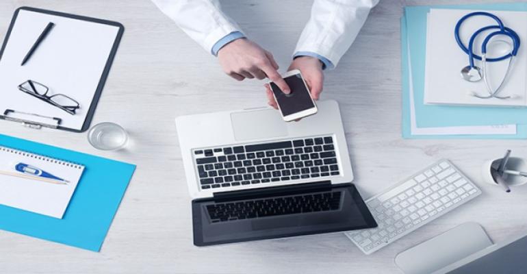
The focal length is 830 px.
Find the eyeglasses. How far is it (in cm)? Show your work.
Pixel: (48, 98)
Edge pixels: (20, 83), (77, 109)
Size in pixels = √((77 − 20)² + (109 − 83)²) = 63 px
Physical size ≈ 12.6 cm
Depth = focal length × physical size / size in pixels = 830 × 12.6 / 63 = 166.0 cm
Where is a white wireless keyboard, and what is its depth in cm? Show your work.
Pixel: (414, 205)
Edge pixels: (352, 240), (465, 176)
Size in pixels = √((465 − 352)² + (240 − 176)²) = 130 px
Physical size ≈ 25.7 cm
Depth = focal length × physical size / size in pixels = 830 × 25.7 / 130 = 164.1 cm
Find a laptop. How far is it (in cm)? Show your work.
Pixel: (269, 176)
Edge pixels: (184, 166), (354, 185)
Size in pixels = √((354 − 184)² + (185 − 166)²) = 171 px
Physical size ≈ 33.7 cm
Depth = focal length × physical size / size in pixels = 830 × 33.7 / 171 = 163.6 cm
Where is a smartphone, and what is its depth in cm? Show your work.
Pixel: (295, 98)
Edge pixels: (287, 72), (300, 118)
Size in pixels = √((300 − 287)² + (118 − 72)²) = 48 px
Physical size ≈ 9.1 cm
Depth = focal length × physical size / size in pixels = 830 × 9.1 / 48 = 157.4 cm
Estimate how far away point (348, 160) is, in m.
1.651
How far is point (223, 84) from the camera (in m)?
1.699
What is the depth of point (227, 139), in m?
1.634
